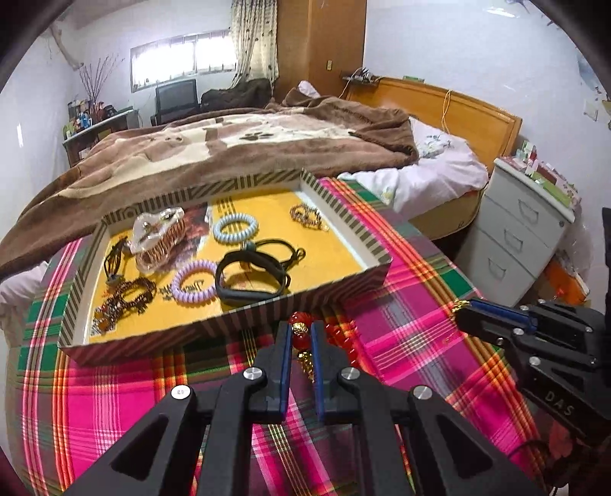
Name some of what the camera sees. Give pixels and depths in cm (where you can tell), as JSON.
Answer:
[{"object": "wide window", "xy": [183, 61]}, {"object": "striped tray", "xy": [332, 284], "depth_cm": 18.7}, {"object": "plaid cloth", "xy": [401, 317], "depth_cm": 20.3}]

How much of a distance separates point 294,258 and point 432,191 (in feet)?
1.963

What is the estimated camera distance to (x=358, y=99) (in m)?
1.566

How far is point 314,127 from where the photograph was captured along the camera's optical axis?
1040 mm

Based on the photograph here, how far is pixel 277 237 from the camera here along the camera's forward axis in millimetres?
271

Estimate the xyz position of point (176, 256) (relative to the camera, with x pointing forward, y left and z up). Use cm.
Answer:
(24.0, 14.5, 1.2)

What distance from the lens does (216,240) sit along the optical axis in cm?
26.1

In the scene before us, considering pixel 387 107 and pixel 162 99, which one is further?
pixel 162 99

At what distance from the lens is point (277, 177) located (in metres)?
0.345

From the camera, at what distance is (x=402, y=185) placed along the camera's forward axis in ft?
1.898

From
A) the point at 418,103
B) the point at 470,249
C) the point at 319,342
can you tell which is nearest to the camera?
the point at 319,342

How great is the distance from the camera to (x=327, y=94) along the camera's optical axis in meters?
1.572

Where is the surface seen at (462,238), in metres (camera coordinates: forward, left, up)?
(0.867, -0.705, 0.130)

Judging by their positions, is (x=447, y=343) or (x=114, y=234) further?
(x=114, y=234)

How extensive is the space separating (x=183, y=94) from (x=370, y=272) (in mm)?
2538

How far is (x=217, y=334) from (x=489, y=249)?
3.408 feet

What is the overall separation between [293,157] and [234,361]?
631mm

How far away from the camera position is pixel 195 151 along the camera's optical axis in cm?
66.4
